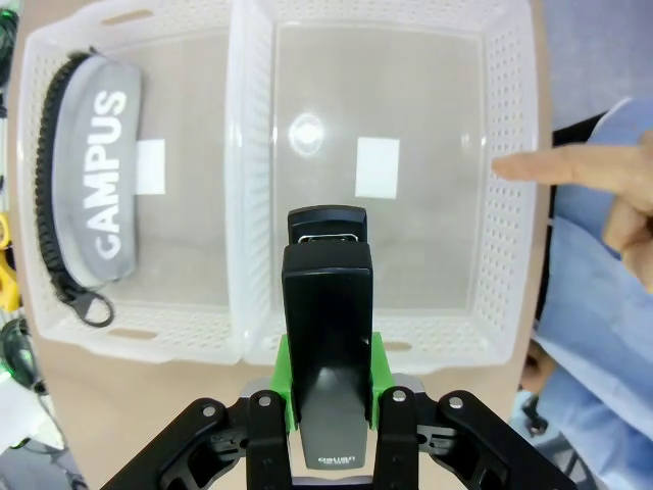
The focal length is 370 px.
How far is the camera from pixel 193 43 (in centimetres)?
28.4

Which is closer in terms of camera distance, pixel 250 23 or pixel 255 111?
pixel 250 23

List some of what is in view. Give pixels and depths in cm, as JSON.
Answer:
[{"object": "soft grey zippered pouch", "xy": [98, 184], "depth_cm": 27.3}]

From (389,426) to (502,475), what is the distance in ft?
0.110

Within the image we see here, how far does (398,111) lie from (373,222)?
0.321ft

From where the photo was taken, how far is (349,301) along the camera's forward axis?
10.6 centimetres

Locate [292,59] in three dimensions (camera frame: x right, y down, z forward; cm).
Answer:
(-3.0, -16.6, 28.9)

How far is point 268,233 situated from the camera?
31.7 centimetres

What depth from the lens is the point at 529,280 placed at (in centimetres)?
32.6

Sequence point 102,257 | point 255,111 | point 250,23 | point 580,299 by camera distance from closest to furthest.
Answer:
point 250,23 < point 255,111 < point 102,257 < point 580,299

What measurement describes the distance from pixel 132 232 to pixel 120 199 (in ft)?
0.115

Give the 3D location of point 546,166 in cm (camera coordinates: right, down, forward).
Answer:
(12.1, -4.7, 17.6)

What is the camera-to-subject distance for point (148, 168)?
0.311 meters

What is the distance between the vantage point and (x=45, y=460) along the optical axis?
1.211 meters

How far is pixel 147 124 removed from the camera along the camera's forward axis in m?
0.302

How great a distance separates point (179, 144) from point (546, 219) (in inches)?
13.76

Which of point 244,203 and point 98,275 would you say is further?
point 98,275

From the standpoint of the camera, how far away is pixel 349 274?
0.340 ft
